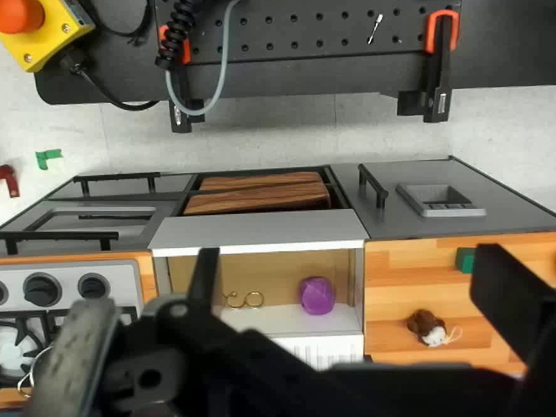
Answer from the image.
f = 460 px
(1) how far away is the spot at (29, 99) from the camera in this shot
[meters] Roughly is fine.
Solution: around 1.21m
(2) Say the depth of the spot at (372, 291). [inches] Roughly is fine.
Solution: around 29in
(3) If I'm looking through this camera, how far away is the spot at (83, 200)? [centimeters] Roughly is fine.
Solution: around 106cm
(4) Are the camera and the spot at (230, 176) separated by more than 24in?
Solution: yes
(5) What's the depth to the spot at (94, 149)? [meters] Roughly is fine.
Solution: around 1.26m
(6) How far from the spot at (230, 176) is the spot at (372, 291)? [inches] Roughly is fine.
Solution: around 24in
